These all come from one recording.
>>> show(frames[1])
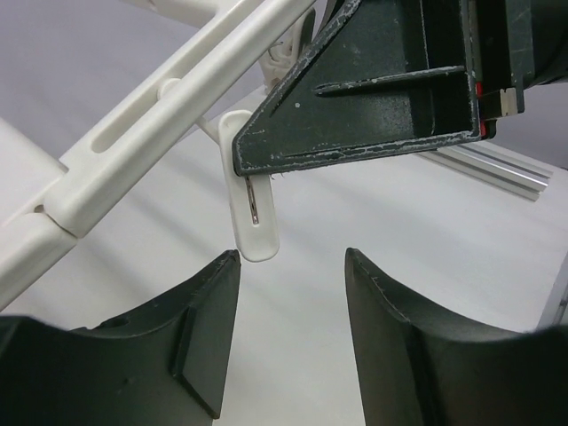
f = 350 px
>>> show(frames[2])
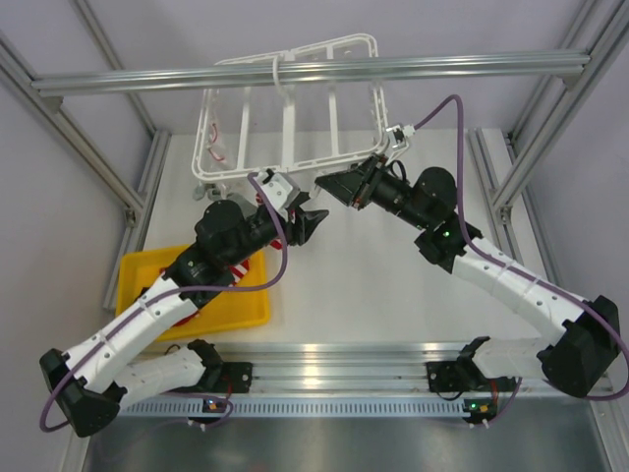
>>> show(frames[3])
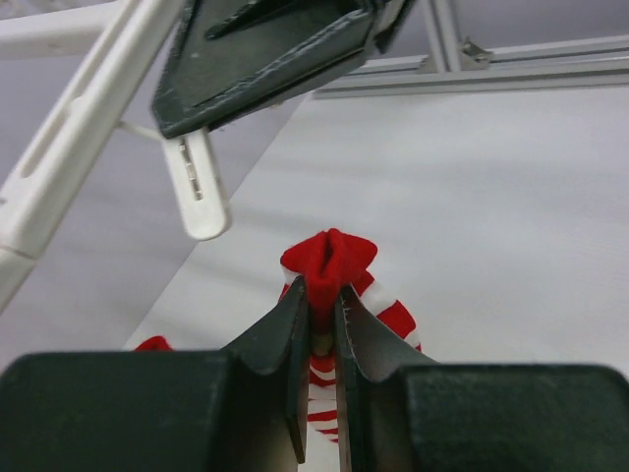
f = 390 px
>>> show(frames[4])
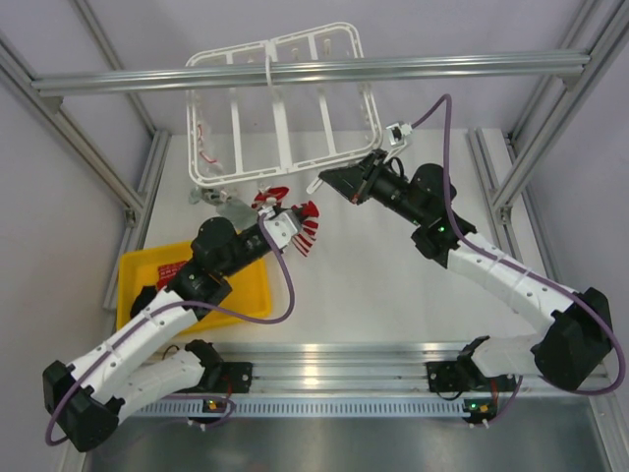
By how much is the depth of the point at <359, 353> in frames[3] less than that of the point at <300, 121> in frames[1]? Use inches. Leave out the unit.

1.7

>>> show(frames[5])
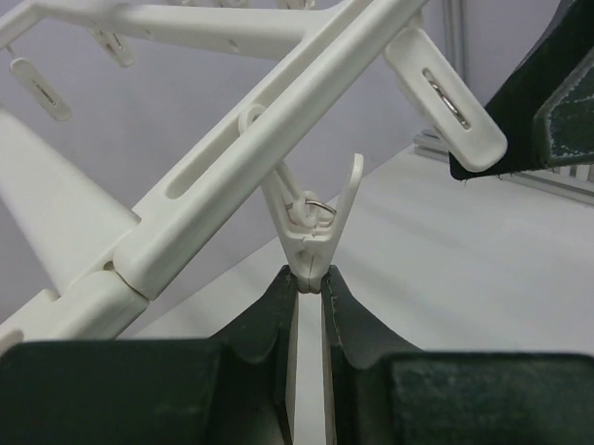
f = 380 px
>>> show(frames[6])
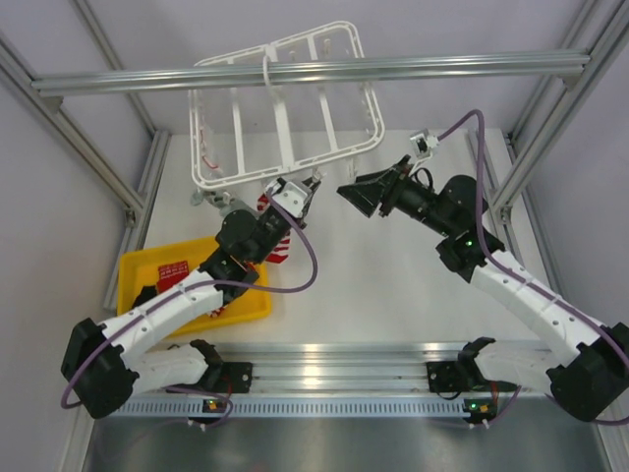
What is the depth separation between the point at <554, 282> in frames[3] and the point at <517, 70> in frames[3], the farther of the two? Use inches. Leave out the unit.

6.5

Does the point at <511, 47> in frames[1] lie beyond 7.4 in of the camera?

No

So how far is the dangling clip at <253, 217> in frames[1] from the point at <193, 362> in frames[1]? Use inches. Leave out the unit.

2.2

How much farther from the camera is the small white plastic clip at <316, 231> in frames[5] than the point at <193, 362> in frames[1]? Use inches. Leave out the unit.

1.6

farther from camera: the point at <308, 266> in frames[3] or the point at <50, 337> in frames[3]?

point at <50, 337> in frames[3]

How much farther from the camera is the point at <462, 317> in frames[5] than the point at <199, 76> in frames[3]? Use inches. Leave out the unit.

13.4

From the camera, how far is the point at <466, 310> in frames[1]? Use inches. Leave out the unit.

18.5

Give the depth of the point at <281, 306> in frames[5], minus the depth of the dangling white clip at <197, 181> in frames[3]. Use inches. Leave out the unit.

-1.4

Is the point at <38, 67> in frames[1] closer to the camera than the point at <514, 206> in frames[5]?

Yes

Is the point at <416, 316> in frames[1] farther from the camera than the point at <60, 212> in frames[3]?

No

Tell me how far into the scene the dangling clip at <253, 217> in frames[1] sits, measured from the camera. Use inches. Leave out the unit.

5.0

